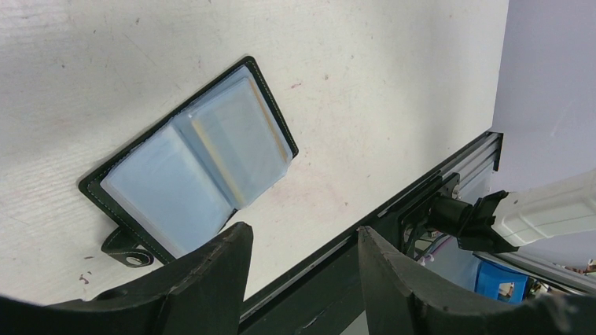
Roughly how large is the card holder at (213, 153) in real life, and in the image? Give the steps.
Real span ≈ 16.9 cm
Opposite edges: (109, 236), (278, 109)
Span in pixels = √((278 - 109)² + (236 - 109)²) = 211 px
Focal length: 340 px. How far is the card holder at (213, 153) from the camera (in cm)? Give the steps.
Distance = focal length × real span / span in pixels = 340 × 16.9 / 211 = 27.2 cm
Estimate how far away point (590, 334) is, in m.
0.031
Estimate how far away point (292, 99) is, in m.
0.321
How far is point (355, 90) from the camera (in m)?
0.380
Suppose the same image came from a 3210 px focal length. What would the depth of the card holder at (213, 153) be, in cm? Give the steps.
Distance = focal length × real span / span in pixels = 3210 × 16.9 / 211 = 257.1 cm
